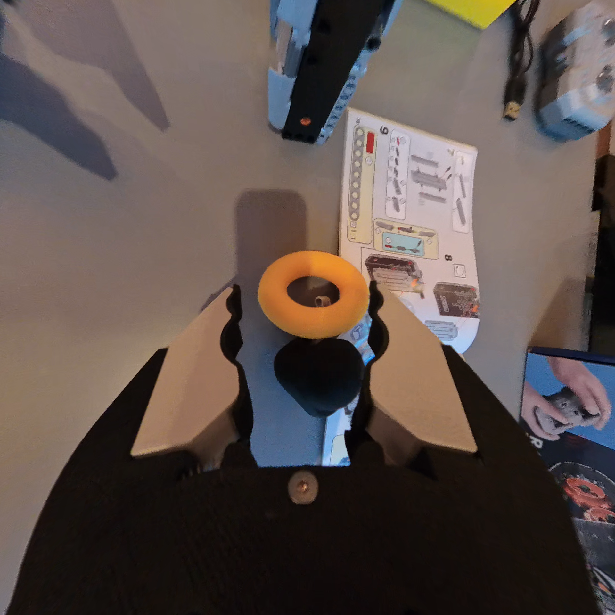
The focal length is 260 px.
d(the point at (x=110, y=259), the grey controller at (x=579, y=76)) (cm) = 39
d(the point at (x=5, y=579), the knob at (x=319, y=376)) (cm) = 20
d(the point at (x=268, y=326), the point at (x=15, y=98)) (cm) = 19
